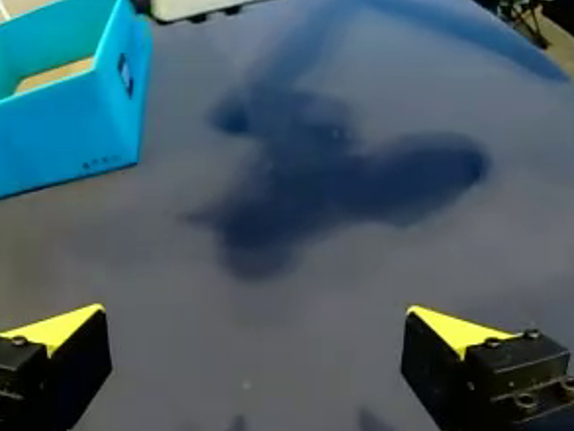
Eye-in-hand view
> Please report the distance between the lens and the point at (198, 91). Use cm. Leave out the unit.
57.8
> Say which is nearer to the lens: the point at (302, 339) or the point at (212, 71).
point at (302, 339)
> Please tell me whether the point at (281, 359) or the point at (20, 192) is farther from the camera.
point at (20, 192)
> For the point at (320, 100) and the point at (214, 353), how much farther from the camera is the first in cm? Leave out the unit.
20.0
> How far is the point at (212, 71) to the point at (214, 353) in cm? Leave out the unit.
44.3
